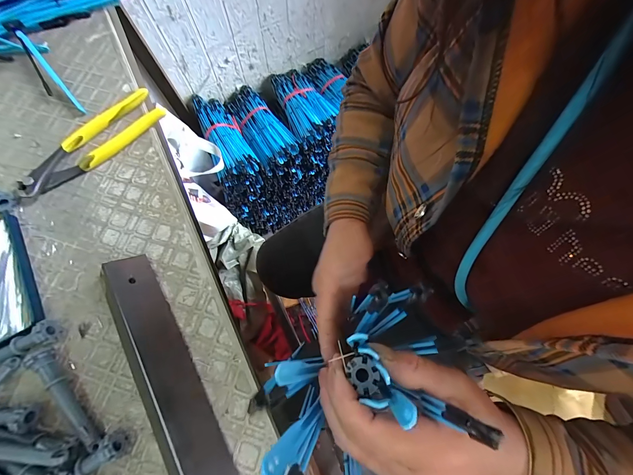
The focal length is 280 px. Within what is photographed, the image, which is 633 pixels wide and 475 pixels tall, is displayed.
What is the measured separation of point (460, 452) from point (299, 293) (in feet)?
1.47

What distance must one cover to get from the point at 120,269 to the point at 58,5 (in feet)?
1.24

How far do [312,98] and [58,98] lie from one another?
0.58m

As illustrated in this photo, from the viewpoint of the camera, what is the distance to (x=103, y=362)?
0.25 meters

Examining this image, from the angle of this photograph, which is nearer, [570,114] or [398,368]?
[570,114]

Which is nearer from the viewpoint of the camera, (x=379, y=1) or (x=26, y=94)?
(x=26, y=94)

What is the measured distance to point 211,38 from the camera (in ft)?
2.27

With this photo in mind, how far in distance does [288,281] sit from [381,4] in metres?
0.78

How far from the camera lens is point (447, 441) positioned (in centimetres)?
15.0

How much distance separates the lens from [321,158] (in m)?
0.83

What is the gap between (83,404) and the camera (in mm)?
237

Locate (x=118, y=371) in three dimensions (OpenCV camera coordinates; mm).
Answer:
(-175, 118, 243)

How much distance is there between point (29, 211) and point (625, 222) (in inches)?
18.61

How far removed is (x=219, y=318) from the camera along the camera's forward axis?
0.838 ft

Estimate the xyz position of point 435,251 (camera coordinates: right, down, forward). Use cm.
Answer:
(11.4, 1.4, 26.5)

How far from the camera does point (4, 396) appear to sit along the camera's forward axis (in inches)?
9.45

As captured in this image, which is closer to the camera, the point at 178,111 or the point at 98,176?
the point at 98,176

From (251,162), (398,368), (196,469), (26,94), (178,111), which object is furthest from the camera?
(178,111)

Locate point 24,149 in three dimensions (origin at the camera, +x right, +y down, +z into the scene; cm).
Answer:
(-32.9, -9.9, 31.1)

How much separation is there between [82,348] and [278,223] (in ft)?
2.63

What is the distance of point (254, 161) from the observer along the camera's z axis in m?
0.71

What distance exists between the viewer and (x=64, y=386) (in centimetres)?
23.2

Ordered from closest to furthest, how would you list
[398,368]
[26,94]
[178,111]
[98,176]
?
[398,368], [98,176], [26,94], [178,111]
